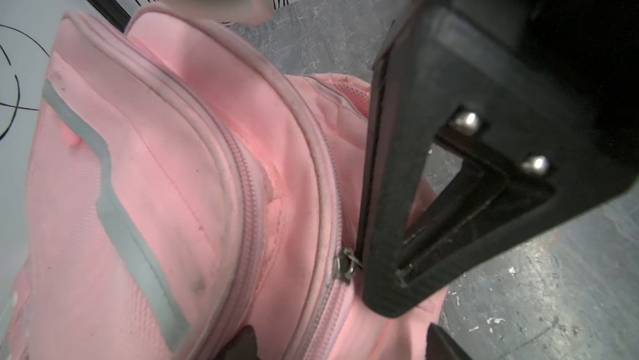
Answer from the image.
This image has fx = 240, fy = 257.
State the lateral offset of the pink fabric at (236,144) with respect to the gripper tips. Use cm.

Left 4.3 cm.

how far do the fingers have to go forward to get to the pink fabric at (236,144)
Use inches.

1.5 in.

